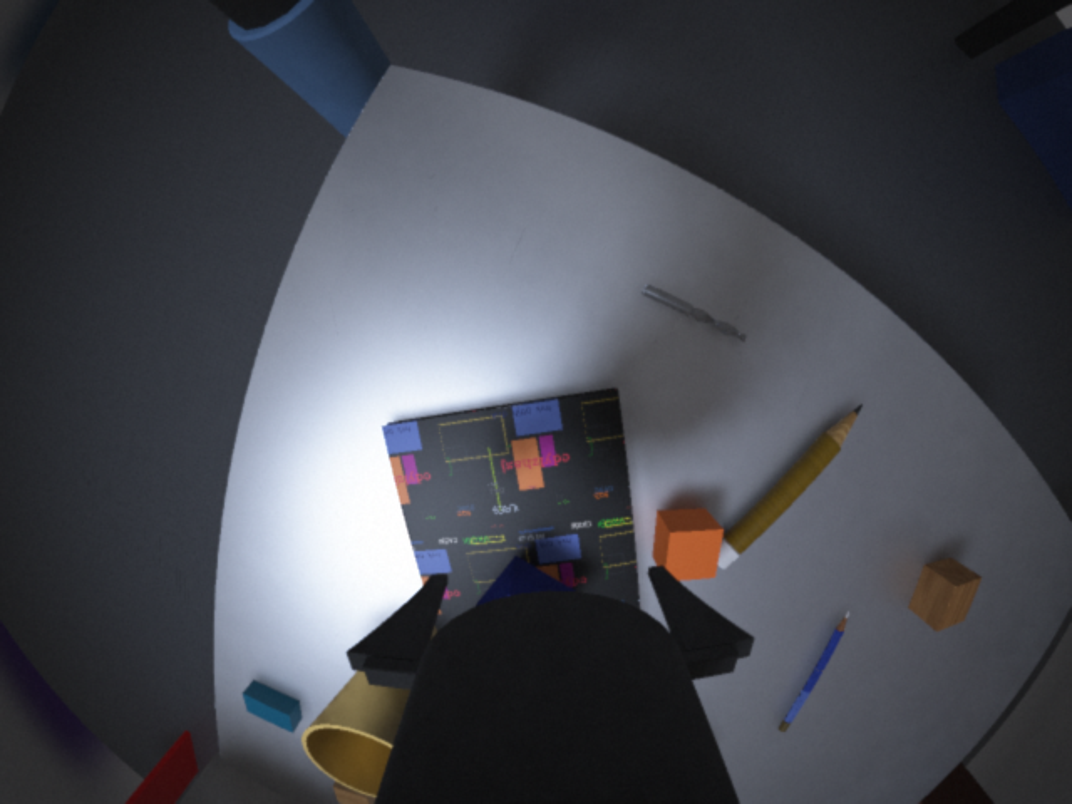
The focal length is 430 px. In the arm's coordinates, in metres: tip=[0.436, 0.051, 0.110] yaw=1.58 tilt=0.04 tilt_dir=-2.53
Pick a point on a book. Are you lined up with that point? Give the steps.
Book: at (518, 496)
Going straight down, the gripper lands at: (548, 513)
Error right in the image ≈ -0.017 m
Error up in the image ≈ 0.011 m
Image right, in the arm's axes = (cos(yaw), sin(yaw)) = (cos(1.58), sin(1.58)) = (-0.009, 1.000)
Image up, in the arm's axes = (-sin(yaw), cos(yaw)) = (-1.000, -0.009)
Move = error right · image right + error up · image up = -0.017 · (-0.009, 1.000) + 0.011 · (-1.000, -0.009) = (-0.011, -0.017) m
New position = tip + move = (0.436, 0.051) + (-0.011, -0.017) = (0.425, 0.034) m
Distance to move = √((-0.011)² + (-0.017)²) = 0.02025 m
Lined up (within 0.02 m)? 0.02025 ≥ 0.02, so no
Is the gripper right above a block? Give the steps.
Block: at (687, 543)
Going straight down, the gripper lands at: (548, 513)
Error right in the image ≈ 0.073 m
Error up in the image ≈ -0.013 m
Image right, in the arm's axes = (cos(yaw), sin(yaw)) = (cos(1.58), sin(1.58)) = (-0.009, 1.000)
Image up, in the arm's axes = (-sin(yaw), cos(yaw)) = (-1.000, -0.009)
Move = error right · image right + error up · image up = 0.073 · (-0.009, 1.000) + (-0.013) · (-1.000, -0.009) = (0.012, 0.073) m
New position = tip + move = (0.436, 0.051) + (0.012, 0.073) = (0.448, 0.124) m
Distance to move = √(0.012² + 0.073²) = 0.074 m
Lined up (within 0.02 m)? 0.074 ≥ 0.02, so no
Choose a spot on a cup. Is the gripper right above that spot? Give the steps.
Cup: at (350, 749)
Going straight down, the gripper lands at: (548, 513)
Error right in the image ≈ -0.140 m
Error up in the image ≈ -0.167 m
Image right, in the arm's axes = (cos(yaw), sin(yaw)) = (cos(1.58), sin(1.58)) = (-0.009, 1.000)
Image up, in the arm's axes = (-sin(yaw), cos(yaw)) = (-1.000, -0.009)
Move = error right · image right + error up · image up = -0.140 · (-0.009, 1.000) + (-0.167) · (-1.000, -0.009) = (0.168, -0.138) m
New position = tip + move = (0.436, 0.051) + (0.168, -0.138) = (0.604, -0.087) m
Distance to move = √(0.168² + (-0.138)²) = 0.217 m
Lined up (within 0.02 m)? 0.217 ≥ 0.02, so no
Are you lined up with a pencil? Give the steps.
Pencil: at (814, 675)
Going straight down, the gripper lands at: (548, 513)
Error right in the image ≈ 0.213 m
Error up in the image ≈ -0.171 m
Image right, in the arm's axes = (cos(yaw), sin(yaw)) = (cos(1.58), sin(1.58)) = (-0.009, 1.000)
Image up, in the arm's axes = (-sin(yaw), cos(yaw)) = (-1.000, -0.009)
Move = error right · image right + error up · image up = 0.213 · (-0.009, 1.000) + (-0.171) · (-1.000, -0.009) = (0.169, 0.215) m
New position = tip + move = (0.436, 0.051) + (0.169, 0.215) = (0.605, 0.266) m
Distance to move = √(0.169² + 0.215²) = 0.273 m
Lined up (within 0.02 m)? 0.273 ≥ 0.02, so no
